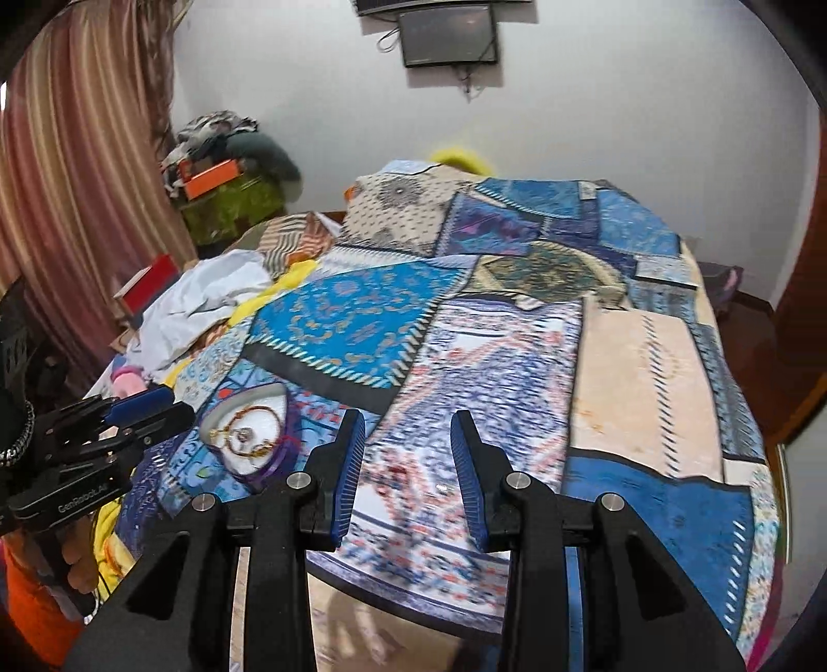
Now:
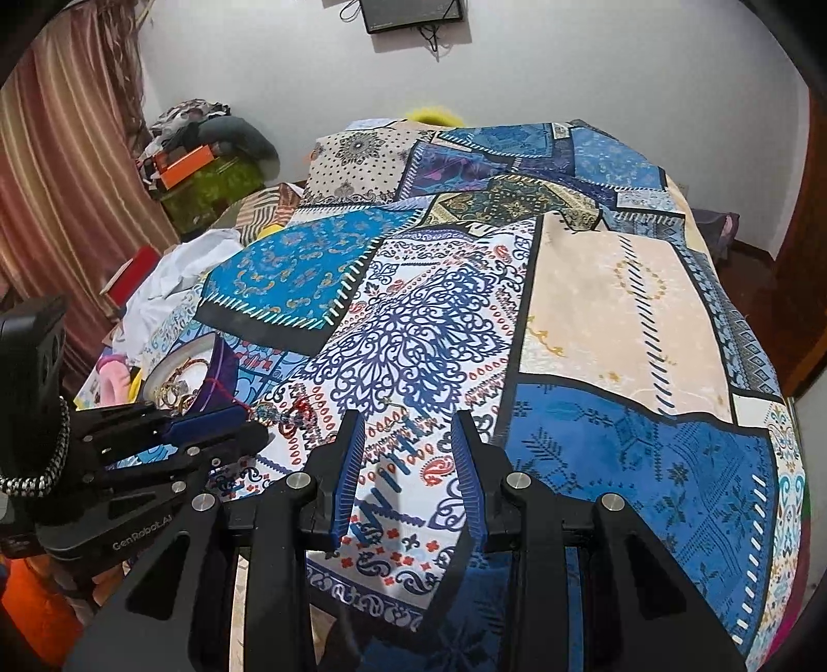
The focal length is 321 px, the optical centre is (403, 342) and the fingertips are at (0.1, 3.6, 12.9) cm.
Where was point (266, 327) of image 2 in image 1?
[329, 379]
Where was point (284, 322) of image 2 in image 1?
[346, 376]
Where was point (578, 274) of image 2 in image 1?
[612, 356]
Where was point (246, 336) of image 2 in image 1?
[307, 386]
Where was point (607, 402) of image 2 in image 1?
[633, 471]
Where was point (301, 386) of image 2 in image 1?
[392, 450]
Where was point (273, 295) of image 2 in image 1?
[331, 346]
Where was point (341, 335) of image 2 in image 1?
[410, 399]
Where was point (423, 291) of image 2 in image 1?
[493, 371]
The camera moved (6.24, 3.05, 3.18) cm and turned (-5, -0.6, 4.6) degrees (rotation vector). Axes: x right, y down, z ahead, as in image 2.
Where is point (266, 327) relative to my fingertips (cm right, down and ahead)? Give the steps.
Match in image 1: (329, 379)
Lens distortion: too large to triangulate
Estimated depth ~ 29.8 cm
Right of the camera ~ -13.5 cm
Down from the camera ~ -1.5 cm
From the fingertips = (right, down, depth) - fingertips = (-13.5, -1.5, 29.8) - (0.1, 3.6, 12.9) = (-13.6, -5.1, 16.9) cm
Would the fingertips close on that exact spot? no
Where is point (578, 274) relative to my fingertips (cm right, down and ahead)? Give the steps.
Match in image 1: (612, 356)
Lens distortion: too large to triangulate
Estimated depth ~ 23.0 cm
Right of the camera ~ 14.3 cm
Down from the camera ~ -5.6 cm
From the fingertips = (right, down, depth) - fingertips = (14.3, -5.6, 23.0) - (0.1, 3.6, 12.9) = (14.2, -9.2, 10.1) cm
Would the fingertips close on that exact spot? no
